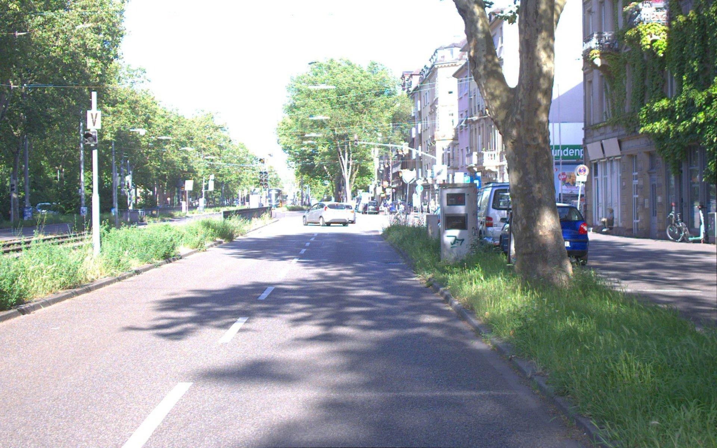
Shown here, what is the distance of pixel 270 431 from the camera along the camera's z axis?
28.1 feet

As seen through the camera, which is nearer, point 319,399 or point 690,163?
point 319,399

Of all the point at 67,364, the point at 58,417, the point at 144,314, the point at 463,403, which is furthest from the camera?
the point at 144,314

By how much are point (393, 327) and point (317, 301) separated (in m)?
4.47

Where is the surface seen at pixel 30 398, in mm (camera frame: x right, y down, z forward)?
(-2573, 1403, 10120)

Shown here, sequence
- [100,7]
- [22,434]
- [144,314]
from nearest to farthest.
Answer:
1. [22,434]
2. [144,314]
3. [100,7]

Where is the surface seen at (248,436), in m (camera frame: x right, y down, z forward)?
(-0.72, 1.43, 8.52)

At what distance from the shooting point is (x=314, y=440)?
27.4ft

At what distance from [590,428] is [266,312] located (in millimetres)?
9675

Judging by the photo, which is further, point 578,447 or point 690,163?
point 690,163

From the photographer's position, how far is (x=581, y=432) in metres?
8.53

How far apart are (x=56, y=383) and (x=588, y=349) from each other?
4.58 m

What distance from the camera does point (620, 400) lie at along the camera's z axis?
27.5 feet

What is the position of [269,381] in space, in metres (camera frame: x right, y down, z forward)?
(-0.75, 1.39, 11.02)

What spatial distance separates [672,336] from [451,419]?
272cm

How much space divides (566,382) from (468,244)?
17304 millimetres

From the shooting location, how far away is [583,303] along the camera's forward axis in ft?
48.1

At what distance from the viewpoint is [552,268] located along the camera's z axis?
662 inches

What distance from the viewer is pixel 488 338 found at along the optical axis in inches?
571

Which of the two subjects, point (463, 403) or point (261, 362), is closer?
point (463, 403)

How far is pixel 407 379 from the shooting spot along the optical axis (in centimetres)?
1113

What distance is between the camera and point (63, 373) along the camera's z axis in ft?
37.3

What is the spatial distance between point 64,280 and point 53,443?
11.5 m
